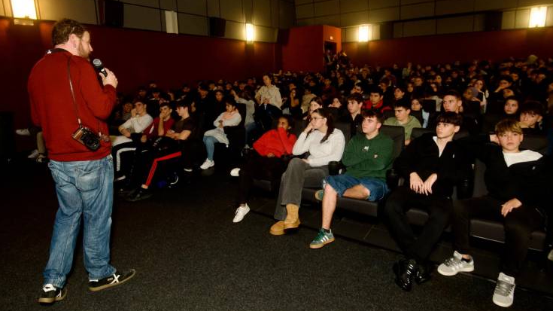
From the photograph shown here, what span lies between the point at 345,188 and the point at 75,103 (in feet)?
6.73

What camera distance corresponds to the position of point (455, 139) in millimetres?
3026

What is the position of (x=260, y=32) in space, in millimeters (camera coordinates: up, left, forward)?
(4812, 617, 13301)

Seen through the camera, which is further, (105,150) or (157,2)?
(157,2)

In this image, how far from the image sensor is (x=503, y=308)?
2.02 m

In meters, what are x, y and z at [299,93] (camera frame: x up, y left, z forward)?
(1.40, -0.51, 7.71)

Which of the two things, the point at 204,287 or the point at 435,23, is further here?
the point at 435,23

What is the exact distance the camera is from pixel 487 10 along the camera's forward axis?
12.7 metres

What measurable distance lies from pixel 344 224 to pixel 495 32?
43.6 feet

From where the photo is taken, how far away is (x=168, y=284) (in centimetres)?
235

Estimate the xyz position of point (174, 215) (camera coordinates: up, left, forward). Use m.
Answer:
(-0.63, 1.08, 3.57)

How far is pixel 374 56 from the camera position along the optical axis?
15.1 meters

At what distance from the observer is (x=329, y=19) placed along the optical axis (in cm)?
1549

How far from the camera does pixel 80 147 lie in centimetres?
189

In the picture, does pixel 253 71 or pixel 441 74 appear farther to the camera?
pixel 253 71

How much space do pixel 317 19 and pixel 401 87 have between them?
10.5 m

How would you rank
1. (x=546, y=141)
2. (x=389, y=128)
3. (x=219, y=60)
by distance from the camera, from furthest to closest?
(x=219, y=60)
(x=389, y=128)
(x=546, y=141)

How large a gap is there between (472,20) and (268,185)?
44.3 ft

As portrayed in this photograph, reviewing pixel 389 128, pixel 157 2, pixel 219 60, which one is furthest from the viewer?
pixel 219 60

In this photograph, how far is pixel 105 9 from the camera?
778cm

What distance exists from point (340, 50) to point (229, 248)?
1390 cm

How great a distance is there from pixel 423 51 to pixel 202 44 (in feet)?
29.7

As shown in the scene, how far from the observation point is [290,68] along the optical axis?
14.6 m
